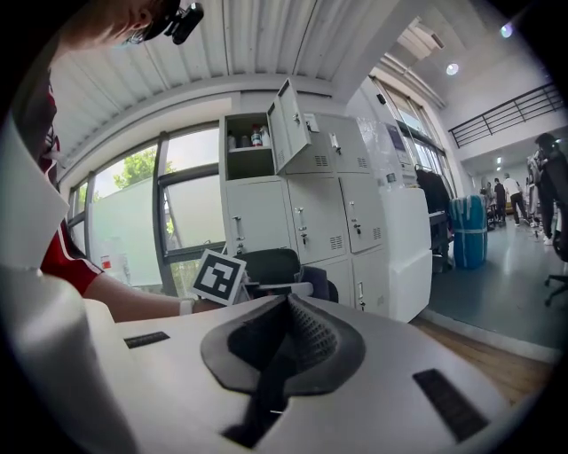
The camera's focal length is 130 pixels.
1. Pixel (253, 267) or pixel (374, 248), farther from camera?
Pixel (374, 248)
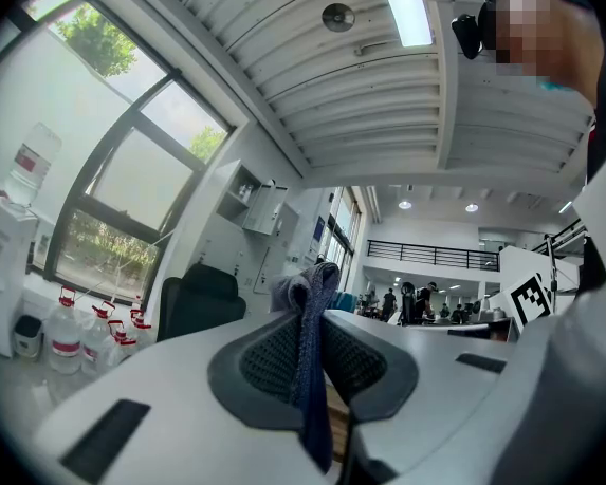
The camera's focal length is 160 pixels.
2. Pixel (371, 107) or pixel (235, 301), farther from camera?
Pixel (371, 107)
